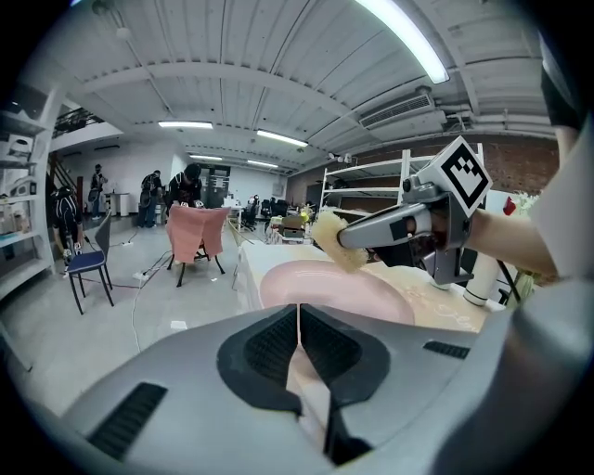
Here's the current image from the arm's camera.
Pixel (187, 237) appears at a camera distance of 1.2 meters.
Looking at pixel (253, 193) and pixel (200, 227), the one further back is pixel (253, 193).
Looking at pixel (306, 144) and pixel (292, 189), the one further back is pixel (292, 189).
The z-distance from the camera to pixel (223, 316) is 1.0 meters.
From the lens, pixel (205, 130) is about 3.0 meters away.
